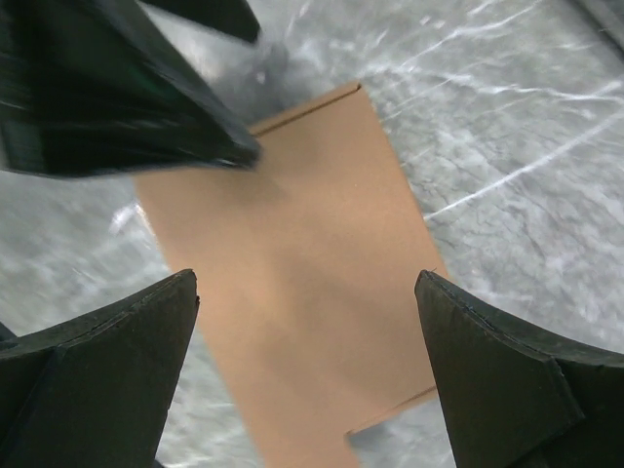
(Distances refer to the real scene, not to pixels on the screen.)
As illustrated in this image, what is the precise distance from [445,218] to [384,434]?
0.158 m

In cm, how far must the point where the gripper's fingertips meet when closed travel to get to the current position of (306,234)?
6.8

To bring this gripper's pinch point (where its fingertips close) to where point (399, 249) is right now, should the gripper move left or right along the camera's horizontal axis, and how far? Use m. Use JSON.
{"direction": "right", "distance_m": 0.050}

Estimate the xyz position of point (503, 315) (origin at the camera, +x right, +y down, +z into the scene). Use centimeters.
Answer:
(4.7, 2.1, 9.8)

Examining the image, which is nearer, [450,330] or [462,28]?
[450,330]

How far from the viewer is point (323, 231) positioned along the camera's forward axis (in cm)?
21.5

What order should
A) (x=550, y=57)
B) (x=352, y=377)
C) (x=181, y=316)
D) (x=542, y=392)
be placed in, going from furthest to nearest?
1. (x=550, y=57)
2. (x=352, y=377)
3. (x=181, y=316)
4. (x=542, y=392)

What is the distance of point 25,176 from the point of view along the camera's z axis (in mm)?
272

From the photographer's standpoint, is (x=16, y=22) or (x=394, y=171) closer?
(x=16, y=22)

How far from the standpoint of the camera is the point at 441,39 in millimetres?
266

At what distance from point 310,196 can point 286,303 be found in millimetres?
61

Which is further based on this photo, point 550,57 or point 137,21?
point 550,57

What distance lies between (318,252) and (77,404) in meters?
0.148

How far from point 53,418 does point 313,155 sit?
17.1 cm

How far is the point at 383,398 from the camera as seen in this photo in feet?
0.700

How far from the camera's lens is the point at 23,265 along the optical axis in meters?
0.272

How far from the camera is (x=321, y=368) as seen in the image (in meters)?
0.214

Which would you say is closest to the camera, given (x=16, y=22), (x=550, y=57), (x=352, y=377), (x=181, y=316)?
(x=16, y=22)

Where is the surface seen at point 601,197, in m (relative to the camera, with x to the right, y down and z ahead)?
(0.198, -0.024, 0.266)

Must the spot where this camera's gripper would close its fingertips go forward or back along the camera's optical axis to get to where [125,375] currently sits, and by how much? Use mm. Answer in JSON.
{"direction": "back", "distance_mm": 54}

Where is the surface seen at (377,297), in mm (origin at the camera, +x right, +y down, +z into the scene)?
(33, 37, 215)

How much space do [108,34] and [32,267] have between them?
0.240 m

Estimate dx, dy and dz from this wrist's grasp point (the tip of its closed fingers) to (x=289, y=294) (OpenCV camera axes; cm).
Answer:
(-1.1, 1.7, 6.5)

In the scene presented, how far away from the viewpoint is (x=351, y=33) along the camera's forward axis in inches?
10.52

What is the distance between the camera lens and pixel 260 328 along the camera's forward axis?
214 mm

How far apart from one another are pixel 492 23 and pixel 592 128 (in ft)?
0.331

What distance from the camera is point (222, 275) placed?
21.4 centimetres
